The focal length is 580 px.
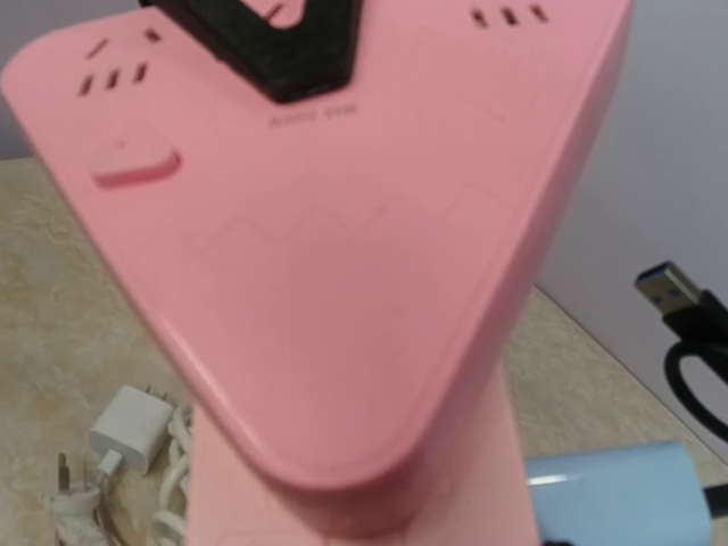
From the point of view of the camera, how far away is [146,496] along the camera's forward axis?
0.330 m

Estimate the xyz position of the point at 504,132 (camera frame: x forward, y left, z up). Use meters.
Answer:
(0.091, -0.024, 0.023)

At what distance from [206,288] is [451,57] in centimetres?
6.1

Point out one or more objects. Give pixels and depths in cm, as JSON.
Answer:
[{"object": "blue strip", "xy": [614, 495], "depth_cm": 10.5}]

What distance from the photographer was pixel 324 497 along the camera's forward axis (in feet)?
0.213

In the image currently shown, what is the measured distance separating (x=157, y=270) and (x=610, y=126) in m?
0.605

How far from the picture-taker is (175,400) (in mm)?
395

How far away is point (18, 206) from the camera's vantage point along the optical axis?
0.499 metres

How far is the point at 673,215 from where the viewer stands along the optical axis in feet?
1.792

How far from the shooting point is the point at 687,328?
128 millimetres

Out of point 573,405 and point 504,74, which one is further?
point 573,405

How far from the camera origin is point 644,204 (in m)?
0.569

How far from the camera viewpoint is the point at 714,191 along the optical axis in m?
0.510

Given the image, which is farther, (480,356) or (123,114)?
(123,114)

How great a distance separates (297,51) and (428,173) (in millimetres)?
36

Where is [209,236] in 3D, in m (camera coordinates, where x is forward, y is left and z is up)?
(0.085, 0.022, 0.006)

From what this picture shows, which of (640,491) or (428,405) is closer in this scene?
(428,405)

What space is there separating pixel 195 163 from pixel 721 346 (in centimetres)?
12.2
